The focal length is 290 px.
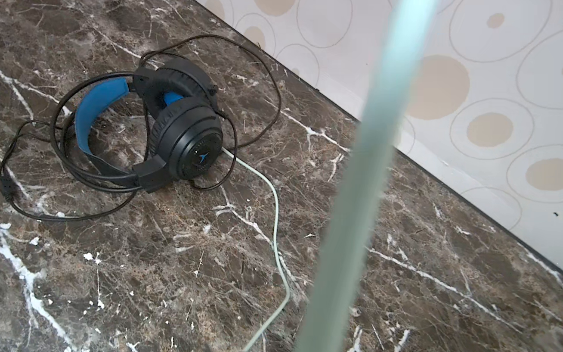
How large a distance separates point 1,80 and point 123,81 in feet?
0.599

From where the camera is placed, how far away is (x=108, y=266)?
305 mm

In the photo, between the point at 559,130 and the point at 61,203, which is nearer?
the point at 61,203

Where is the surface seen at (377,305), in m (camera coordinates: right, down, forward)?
(0.127, 0.168, 0.412)

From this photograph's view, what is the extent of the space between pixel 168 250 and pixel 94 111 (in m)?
0.222

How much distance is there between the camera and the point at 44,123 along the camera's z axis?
364 millimetres

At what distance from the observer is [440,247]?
20.10 inches

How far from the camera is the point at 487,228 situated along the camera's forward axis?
22.54 inches

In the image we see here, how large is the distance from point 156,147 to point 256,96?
25.6 cm

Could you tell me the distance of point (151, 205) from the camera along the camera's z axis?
363 millimetres

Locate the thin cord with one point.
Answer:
(275, 227)

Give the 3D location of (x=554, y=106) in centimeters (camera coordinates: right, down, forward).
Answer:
(37.7, -8.7, 49.8)

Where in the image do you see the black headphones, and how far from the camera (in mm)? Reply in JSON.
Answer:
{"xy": [188, 138], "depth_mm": 330}

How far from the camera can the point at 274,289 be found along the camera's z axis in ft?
1.208

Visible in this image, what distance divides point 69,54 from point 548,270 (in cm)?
87.8

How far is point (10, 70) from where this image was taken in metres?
0.388

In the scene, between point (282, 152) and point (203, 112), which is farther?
point (282, 152)

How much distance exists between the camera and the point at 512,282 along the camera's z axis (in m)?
0.526

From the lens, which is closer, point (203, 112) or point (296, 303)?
point (203, 112)
